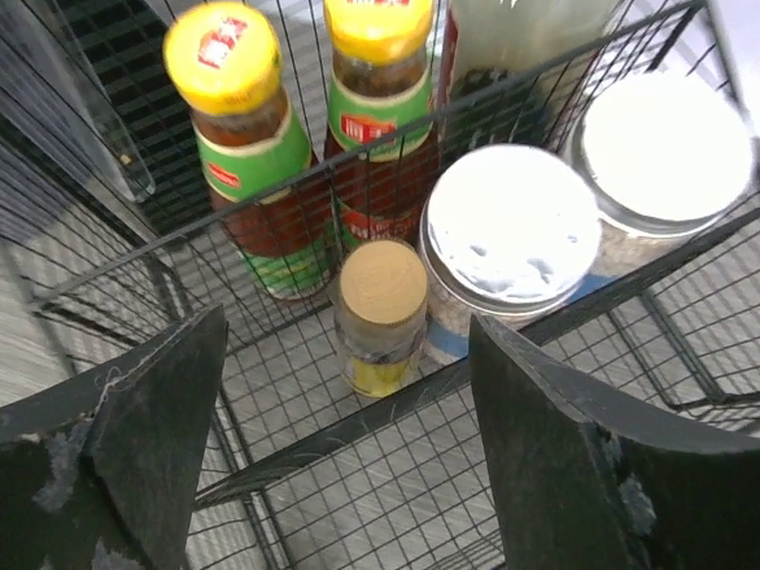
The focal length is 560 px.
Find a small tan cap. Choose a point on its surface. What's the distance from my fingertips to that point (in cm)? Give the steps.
Where the fingertips would meet: pixel (344, 323), depth ~ 14.9 cm
Small tan cap: pixel (385, 281), depth ~ 17.6 cm
Ahead = object depth - fingertip depth = 17.6 - 14.9 = 2.7 cm
Right of the fingertips ~ 1.2 cm
Down from the fingertips ~ -1.0 cm
Distance = sqrt(ahead**2 + right**2 + down**2) = sqrt(2.7**2 + 1.2**2 + (-1.0)**2) = 3.1 cm
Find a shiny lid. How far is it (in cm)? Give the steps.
Location: (511, 209)
Edge pixels: (453, 163), (574, 284)
Apparent size = sqrt((574 - 453)**2 + (284 - 163)**2) = 171 px
Real size ~ 5.6 cm
Depth = focal length * real size / apparent size = 560 * 5.6 / 171 = 18.3 cm
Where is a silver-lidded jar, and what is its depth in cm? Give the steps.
Location: (660, 144)
Edge pixels: (612, 86), (688, 238)
Apparent size = sqrt((688 - 612)**2 + (238 - 86)**2) = 170 px
Real size ~ 5.8 cm
Depth = focal length * real size / apparent size = 560 * 5.8 / 170 = 19.1 cm
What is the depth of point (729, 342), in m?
0.346
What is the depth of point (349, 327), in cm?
18.6
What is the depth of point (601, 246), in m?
0.199
